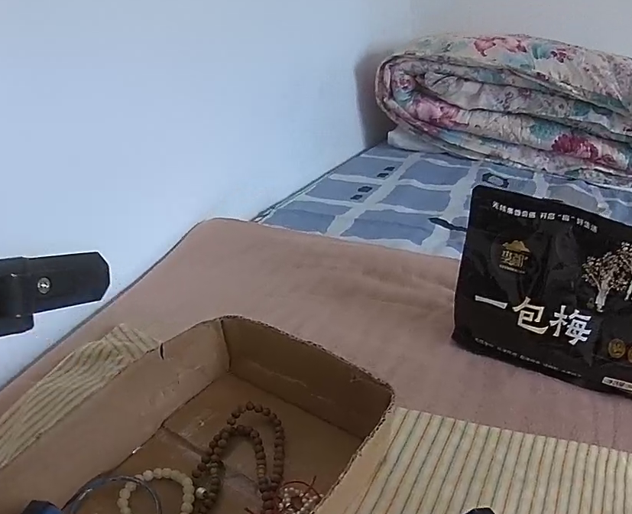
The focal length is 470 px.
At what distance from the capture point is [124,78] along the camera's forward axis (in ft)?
1.698

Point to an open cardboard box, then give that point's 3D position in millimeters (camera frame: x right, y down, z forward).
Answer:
[296, 352], at (-14, 70, 340)

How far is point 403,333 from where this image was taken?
0.454m

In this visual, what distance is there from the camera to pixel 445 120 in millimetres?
1076

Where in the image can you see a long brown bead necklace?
(243, 448)

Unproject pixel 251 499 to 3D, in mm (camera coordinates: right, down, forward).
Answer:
(-41, 158, 277)

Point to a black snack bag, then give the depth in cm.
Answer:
(576,313), 37.0 cm

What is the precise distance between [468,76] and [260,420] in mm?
970

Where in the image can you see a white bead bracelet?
[160,506]

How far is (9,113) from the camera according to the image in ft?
1.278

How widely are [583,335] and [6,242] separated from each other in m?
0.558

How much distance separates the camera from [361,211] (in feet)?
2.585

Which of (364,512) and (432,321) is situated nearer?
(364,512)

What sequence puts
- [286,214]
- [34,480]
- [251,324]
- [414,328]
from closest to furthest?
[34,480] < [251,324] < [414,328] < [286,214]

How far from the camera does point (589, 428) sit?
0.329m

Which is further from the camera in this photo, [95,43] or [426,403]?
[95,43]

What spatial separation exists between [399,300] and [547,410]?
0.670ft

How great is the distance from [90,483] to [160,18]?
55.7 cm

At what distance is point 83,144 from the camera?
48.2 cm

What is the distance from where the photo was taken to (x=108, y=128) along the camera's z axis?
0.510 metres

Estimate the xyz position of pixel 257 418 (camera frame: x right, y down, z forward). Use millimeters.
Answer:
(-44, 123, 342)
